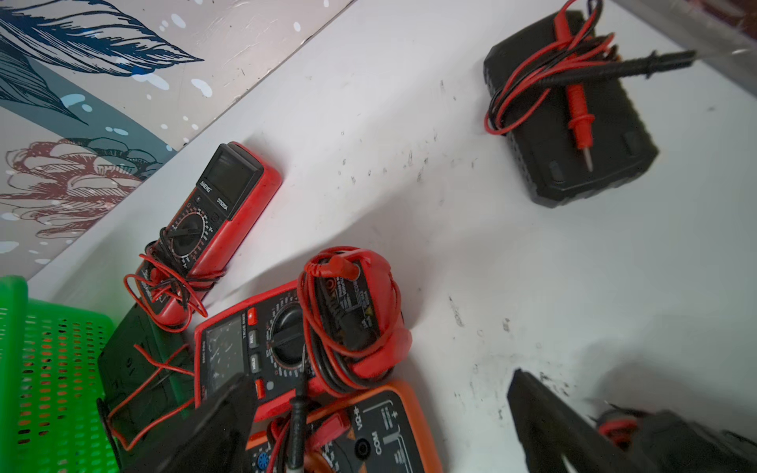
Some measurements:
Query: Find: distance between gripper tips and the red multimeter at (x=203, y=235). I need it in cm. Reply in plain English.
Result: Something like 26.2 centimeters.
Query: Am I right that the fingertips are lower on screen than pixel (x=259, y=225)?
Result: Yes.
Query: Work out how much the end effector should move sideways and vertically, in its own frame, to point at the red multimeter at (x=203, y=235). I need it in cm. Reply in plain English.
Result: Aligning the claw with the red multimeter at (x=203, y=235) in the gripper's own frame takes 18.5 centimeters to the left and 3.6 centimeters down.
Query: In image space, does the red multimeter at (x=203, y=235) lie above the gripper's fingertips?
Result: Yes.
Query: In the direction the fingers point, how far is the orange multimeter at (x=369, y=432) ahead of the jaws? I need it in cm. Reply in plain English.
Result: Something like 3.3 centimeters.
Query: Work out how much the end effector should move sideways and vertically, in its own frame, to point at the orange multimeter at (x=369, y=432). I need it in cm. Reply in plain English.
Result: Move the gripper 0.8 centimeters to the left and 8.8 centimeters down.
